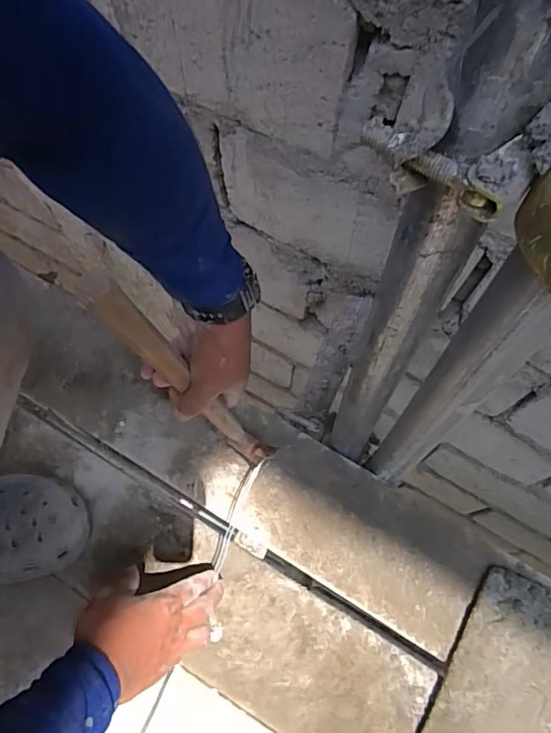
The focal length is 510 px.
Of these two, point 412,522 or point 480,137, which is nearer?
point 480,137

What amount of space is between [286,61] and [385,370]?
391 millimetres

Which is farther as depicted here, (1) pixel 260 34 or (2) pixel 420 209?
(1) pixel 260 34

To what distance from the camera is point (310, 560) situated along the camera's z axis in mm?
632

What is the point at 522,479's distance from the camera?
116.4 cm

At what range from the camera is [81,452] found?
0.69 metres

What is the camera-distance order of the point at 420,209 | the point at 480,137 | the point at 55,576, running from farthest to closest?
the point at 55,576 → the point at 420,209 → the point at 480,137

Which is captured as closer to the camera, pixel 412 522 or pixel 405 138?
pixel 405 138

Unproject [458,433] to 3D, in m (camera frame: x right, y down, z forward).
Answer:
(0.406, 0.154, 1.143)

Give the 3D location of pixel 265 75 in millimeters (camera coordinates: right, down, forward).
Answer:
(-13, -345, 629)

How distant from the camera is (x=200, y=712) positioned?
22.51 inches

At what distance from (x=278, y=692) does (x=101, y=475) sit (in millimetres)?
349

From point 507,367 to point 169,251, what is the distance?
2.139ft

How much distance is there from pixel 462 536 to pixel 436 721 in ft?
0.68

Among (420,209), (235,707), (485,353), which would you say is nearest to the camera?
(420,209)

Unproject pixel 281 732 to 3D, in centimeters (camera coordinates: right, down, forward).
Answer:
(0.6, 42.1, 56.7)

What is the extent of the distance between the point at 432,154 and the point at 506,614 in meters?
0.56

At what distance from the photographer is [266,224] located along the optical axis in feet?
2.89

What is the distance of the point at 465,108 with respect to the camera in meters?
0.23

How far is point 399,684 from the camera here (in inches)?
22.97

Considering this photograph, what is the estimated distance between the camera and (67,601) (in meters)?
0.64

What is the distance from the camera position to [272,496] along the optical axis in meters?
0.66
